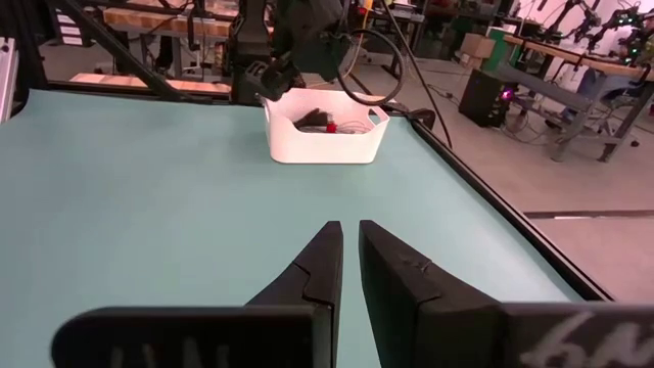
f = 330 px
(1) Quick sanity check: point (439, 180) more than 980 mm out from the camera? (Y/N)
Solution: N
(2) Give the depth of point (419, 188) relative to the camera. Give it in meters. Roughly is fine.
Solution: approximately 0.52 m
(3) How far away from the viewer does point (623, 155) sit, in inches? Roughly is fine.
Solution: approximately 132 in
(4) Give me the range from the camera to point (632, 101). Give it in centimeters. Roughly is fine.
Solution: approximately 303 cm
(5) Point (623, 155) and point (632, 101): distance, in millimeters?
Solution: approximately 610 mm
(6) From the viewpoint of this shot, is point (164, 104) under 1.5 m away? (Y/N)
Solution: Y
